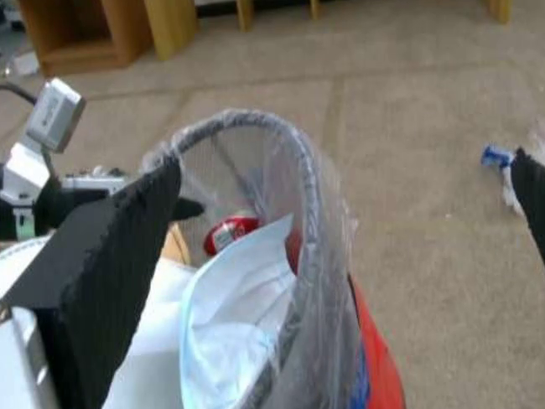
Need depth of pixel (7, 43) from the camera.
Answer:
2.56 m
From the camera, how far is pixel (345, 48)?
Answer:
1.49 m
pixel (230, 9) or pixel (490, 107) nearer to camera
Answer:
Pixel (490, 107)
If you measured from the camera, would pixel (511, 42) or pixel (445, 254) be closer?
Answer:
Pixel (445, 254)
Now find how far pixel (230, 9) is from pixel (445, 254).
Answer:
1.69 m
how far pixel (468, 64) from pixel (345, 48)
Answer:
0.45 m
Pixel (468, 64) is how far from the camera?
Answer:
1.22 m
